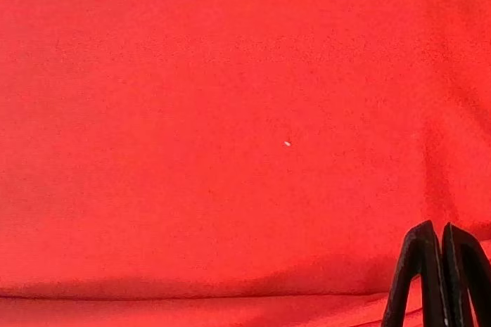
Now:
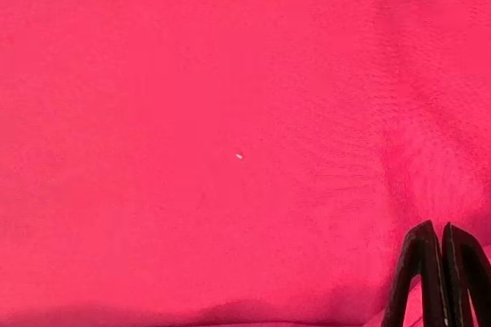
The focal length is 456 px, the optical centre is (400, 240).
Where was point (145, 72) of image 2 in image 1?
[205, 65]
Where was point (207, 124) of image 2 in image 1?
[259, 113]
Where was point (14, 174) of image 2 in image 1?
[73, 156]
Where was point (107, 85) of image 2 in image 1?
[168, 75]
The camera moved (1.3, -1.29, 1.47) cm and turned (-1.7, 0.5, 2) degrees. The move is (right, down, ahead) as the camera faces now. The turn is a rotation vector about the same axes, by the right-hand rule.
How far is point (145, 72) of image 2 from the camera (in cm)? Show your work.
In image 1: (205, 65)
Lens distortion: small
Without the rotation = (205, 65) rotated by (1.7, -0.5, -2) degrees = (192, 56)
Shift in x = 192 - 145 = 47 px
Pixels from centre = 192 - 400 = -208 px
Depth = (focal length * move right - pixels from centre * move ahead) / shift = (456 * 1.3 - (-208) * 1.47) / 47 = (592.8 - (-305.76)) / 47 = 898.56 / 47 = 19.1 cm
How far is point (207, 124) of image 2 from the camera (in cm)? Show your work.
In image 1: (259, 113)
Lens distortion: small
Without the rotation = (259, 113) rotated by (1.7, -0.5, -2) degrees = (249, 103)
Shift in x = 249 - 207 = 42 px
Pixels from centre = 249 - 400 = -151 px
Depth = (focal length * move right - pixels from centre * move ahead) / shift = (456 * 1.3 - (-151) * 1.47) / 42 = (592.8 - (-221.97)) / 42 = 814.77 / 42 = 19.4 cm
